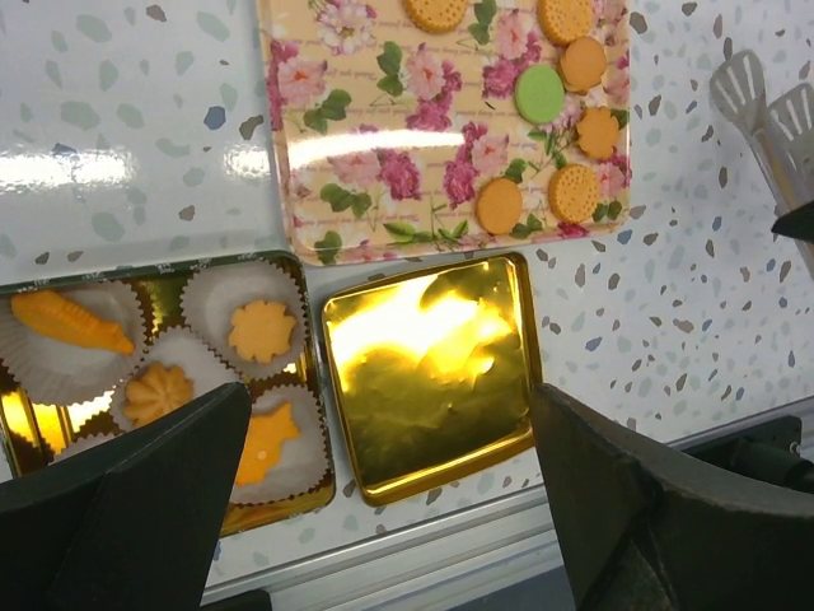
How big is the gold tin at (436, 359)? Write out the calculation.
Real size ≈ 17.7 cm
Opposite edges: (419, 270), (460, 476)
Size in pixels = √((460 - 419)² + (476 - 270)²) = 210 px
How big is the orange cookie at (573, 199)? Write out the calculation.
Real size ≈ 4.6 cm
Opposite edges: (573, 164), (573, 222)
Size in pixels = 222 - 164 = 58 px
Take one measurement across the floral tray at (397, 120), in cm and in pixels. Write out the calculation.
Real size ≈ 15.7 cm
Opposite edges: (443, 34), (446, 250)
Size in pixels = √((446 - 443)² + (250 - 34)²) = 216 px
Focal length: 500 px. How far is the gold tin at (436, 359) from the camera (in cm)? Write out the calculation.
Depth = focal length × real size / size in pixels = 500 × 17.7 / 210 = 42.1 cm
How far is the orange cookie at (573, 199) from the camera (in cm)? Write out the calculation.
Depth = focal length × real size / size in pixels = 500 × 4.6 / 58 = 39.7 cm
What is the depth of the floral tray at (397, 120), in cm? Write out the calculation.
Depth = focal length × real size / size in pixels = 500 × 15.7 / 216 = 36.3 cm
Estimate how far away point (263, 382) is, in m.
0.328
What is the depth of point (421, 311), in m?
0.388
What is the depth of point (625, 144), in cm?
42.2
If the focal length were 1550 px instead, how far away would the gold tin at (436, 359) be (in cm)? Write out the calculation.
Depth = focal length × real size / size in pixels = 1550 × 17.7 / 210 = 130.6 cm
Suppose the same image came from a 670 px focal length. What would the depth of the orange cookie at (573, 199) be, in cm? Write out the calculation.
Depth = focal length × real size / size in pixels = 670 × 4.6 / 58 = 53.1 cm
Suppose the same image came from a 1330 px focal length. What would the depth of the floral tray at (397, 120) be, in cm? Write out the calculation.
Depth = focal length × real size / size in pixels = 1330 × 15.7 / 216 = 96.7 cm
